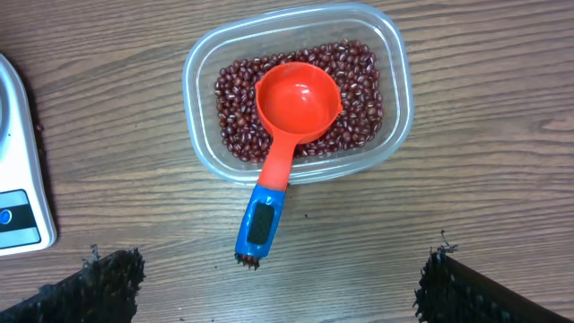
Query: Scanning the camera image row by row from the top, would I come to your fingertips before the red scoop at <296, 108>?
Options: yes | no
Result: no
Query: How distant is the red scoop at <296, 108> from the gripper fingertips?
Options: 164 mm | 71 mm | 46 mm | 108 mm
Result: 164 mm
